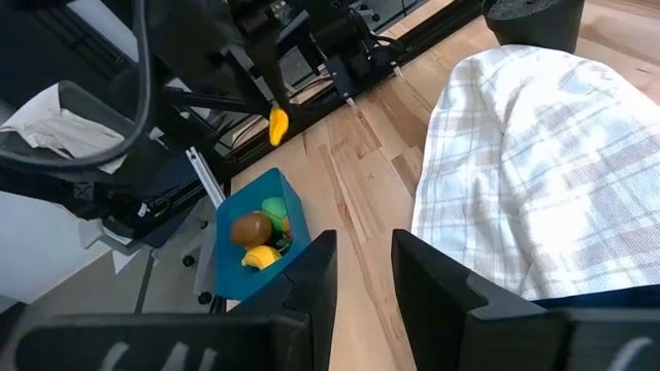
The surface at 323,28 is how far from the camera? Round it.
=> 59 centimetres
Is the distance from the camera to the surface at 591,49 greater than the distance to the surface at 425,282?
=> yes
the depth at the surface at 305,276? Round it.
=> 7 centimetres
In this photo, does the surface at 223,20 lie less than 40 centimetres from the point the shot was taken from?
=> yes
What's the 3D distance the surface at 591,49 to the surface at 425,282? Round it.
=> 53 centimetres
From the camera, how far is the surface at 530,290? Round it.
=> 28 centimetres
